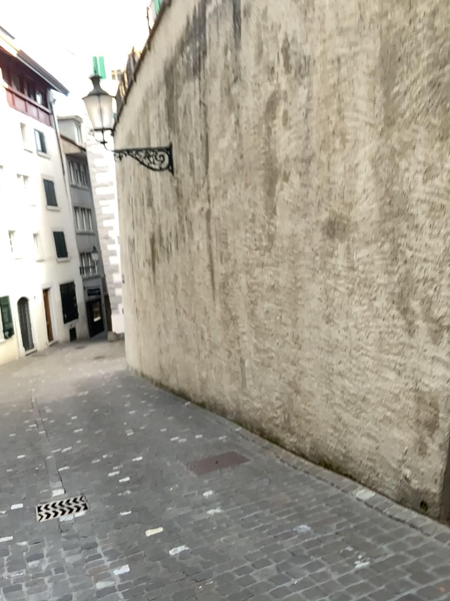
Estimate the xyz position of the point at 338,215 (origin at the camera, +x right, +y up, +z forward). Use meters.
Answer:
(0.73, 0.55, 3.82)

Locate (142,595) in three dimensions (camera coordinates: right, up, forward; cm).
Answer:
(-40, -142, 299)

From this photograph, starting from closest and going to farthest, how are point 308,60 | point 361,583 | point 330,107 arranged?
point 361,583 < point 330,107 < point 308,60

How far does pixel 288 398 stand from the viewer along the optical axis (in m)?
4.98

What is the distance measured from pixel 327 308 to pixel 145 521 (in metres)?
1.84

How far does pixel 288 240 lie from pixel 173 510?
2116 millimetres

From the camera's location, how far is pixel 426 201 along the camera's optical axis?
2942 millimetres

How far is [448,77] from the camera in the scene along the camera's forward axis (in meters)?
2.70

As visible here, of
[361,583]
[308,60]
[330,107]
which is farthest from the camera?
[308,60]

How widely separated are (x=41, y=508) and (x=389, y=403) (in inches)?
107

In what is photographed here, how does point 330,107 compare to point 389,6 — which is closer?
point 389,6

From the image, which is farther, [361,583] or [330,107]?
[330,107]

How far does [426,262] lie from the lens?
2987 mm

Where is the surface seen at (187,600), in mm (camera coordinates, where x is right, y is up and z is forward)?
(-173, -1387, 2859)

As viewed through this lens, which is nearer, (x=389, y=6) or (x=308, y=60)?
(x=389, y=6)

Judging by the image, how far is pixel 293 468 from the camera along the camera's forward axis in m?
4.69

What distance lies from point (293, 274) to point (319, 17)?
1815 mm

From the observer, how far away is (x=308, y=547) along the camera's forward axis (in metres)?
3.12

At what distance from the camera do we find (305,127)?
420cm

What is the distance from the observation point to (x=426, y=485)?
10.3ft

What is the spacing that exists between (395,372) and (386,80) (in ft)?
5.25

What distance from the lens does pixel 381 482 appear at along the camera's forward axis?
11.8 ft

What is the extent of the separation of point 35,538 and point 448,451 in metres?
2.65
